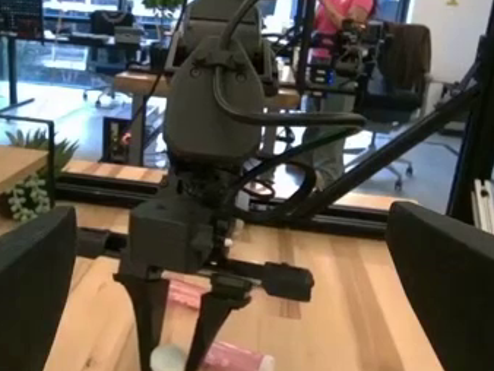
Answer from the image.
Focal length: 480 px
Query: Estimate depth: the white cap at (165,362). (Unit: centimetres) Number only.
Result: 33.4
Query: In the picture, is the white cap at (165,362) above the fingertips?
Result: no
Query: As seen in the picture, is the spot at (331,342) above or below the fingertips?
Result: below
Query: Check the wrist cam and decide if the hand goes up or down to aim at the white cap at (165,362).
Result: down
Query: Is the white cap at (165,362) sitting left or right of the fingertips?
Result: left
